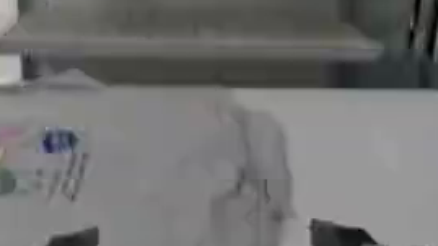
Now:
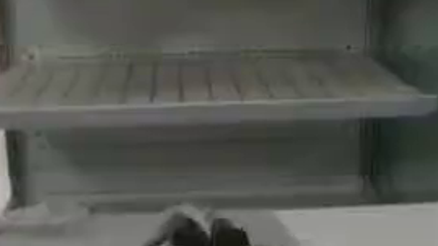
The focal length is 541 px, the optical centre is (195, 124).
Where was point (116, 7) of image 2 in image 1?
out of view
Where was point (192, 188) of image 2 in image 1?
hidden
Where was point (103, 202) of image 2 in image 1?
hidden
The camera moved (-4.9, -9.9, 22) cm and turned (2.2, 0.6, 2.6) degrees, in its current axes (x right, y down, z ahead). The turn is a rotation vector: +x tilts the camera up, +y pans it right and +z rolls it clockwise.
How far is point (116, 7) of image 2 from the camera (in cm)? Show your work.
Match in image 1: out of view, so can't triangulate
Depth ≈ 131.7 cm
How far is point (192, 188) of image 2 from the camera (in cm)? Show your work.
Match in image 1: hidden, so can't triangulate
Depth ≈ 143.7 cm
